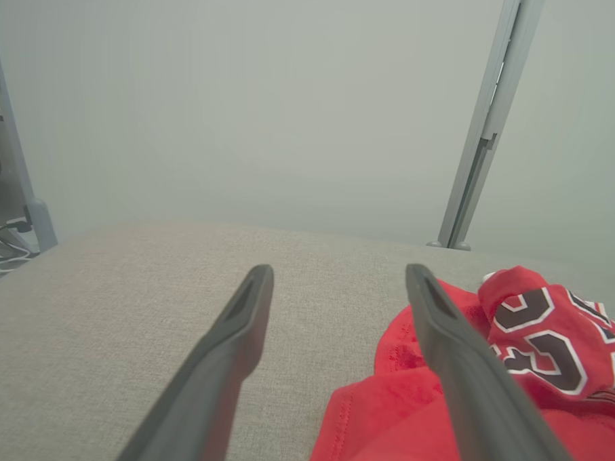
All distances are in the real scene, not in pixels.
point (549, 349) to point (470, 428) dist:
18.2 centimetres.
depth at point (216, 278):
35.3 centimetres.
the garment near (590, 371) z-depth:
17.3 centimetres.
